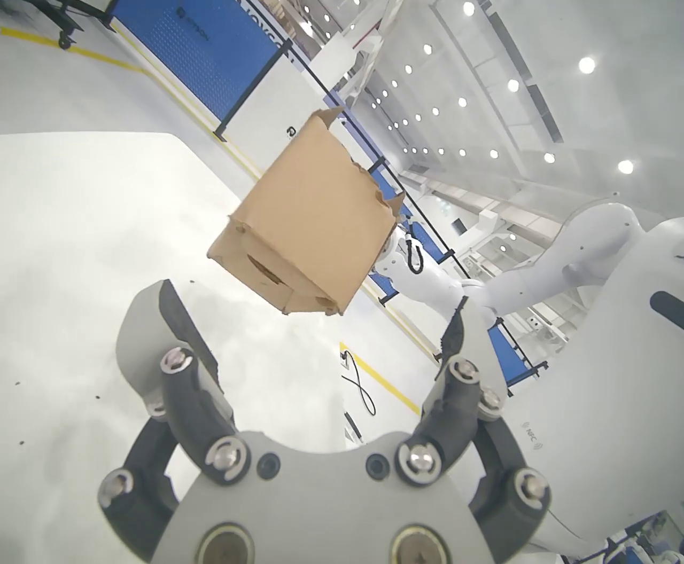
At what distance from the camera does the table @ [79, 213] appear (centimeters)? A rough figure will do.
Approximately 27 cm.

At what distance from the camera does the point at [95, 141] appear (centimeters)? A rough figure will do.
Approximately 36 cm.

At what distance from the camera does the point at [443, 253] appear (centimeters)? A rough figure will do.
Approximately 317 cm.

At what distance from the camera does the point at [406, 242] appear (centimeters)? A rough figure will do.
Approximately 40 cm.

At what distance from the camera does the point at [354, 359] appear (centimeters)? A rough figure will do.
Approximately 197 cm.

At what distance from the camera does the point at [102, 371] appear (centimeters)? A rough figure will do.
Approximately 21 cm.

